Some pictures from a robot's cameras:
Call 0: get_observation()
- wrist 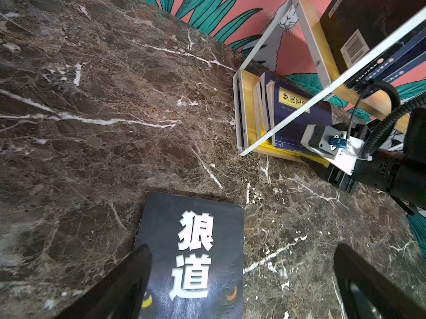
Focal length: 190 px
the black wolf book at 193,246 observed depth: 24.9cm
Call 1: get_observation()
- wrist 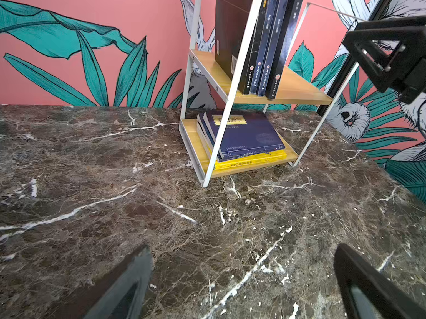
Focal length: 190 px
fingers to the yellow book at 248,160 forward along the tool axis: 32.4cm
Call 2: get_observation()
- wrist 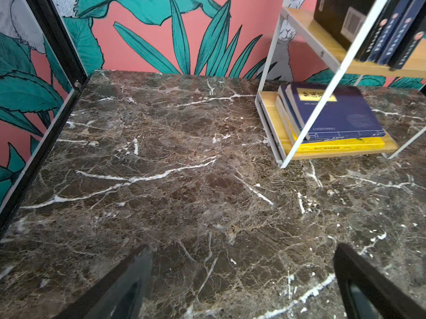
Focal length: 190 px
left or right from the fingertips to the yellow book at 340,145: right
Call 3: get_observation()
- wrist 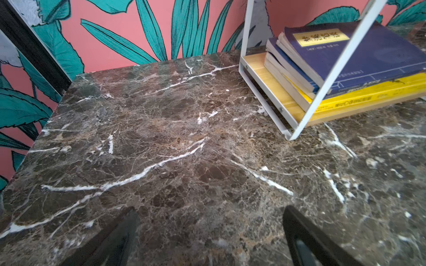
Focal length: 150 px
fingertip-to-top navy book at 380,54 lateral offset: 25.9cm to the right
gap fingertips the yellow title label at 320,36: 30.8cm
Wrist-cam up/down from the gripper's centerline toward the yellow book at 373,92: up
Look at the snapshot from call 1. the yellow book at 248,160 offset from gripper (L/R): 2.3cm to the right
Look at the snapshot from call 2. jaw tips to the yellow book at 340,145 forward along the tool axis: 27.5cm
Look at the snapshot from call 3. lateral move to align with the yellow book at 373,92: 24.0cm to the right
